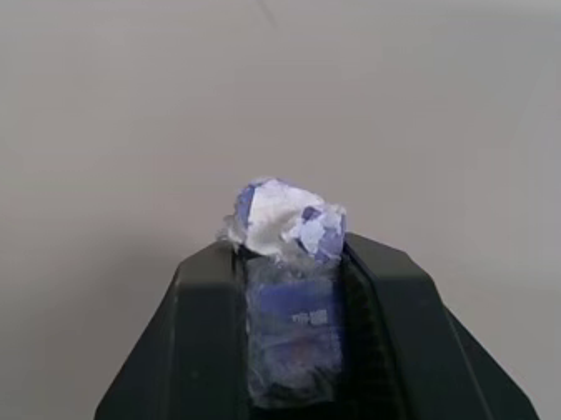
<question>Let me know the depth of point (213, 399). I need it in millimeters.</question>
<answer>60 millimeters</answer>
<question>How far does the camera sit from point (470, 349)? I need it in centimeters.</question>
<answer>6.9 centimeters</answer>
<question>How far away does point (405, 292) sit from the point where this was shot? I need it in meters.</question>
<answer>0.073 meters</answer>
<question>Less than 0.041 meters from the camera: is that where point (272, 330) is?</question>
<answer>no</answer>
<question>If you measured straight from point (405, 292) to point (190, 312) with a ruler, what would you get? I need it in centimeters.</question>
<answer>2.4 centimeters</answer>
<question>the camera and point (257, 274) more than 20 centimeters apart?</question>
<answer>no</answer>
